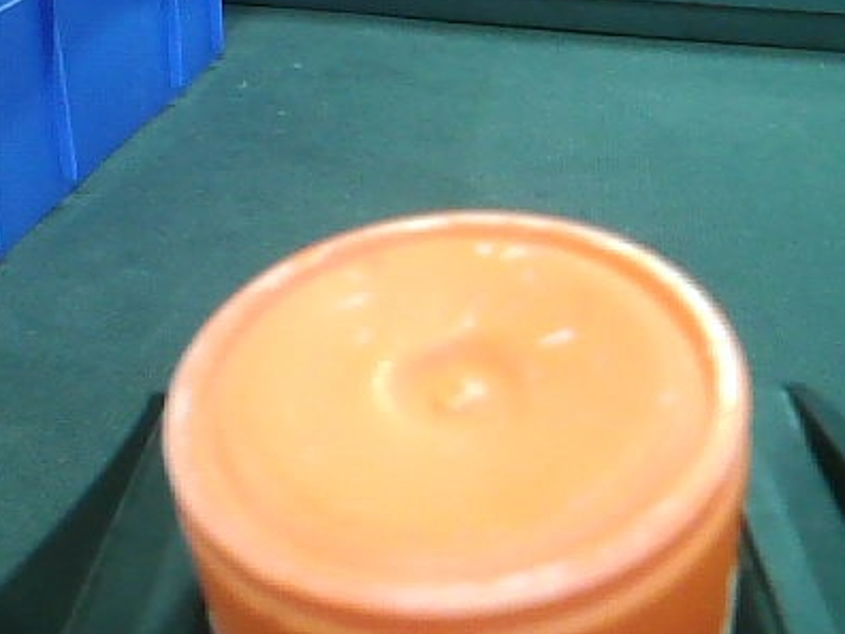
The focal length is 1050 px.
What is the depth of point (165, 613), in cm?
8.2
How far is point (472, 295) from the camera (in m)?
0.095
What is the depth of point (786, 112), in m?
0.933
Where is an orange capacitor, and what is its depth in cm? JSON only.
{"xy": [447, 530], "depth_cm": 7.5}
